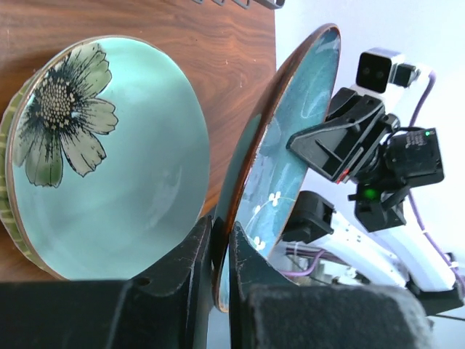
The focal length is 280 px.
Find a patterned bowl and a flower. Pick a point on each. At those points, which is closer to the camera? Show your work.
Patterned bowl: at (104, 136), depth ≈ 21.2 cm
Flower: at (63, 115), depth ≈ 18.1 cm
Compare the depths: 18.1 < 21.2
Answer: flower
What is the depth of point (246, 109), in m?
0.529
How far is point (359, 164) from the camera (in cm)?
31.9
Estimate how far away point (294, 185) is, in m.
0.312
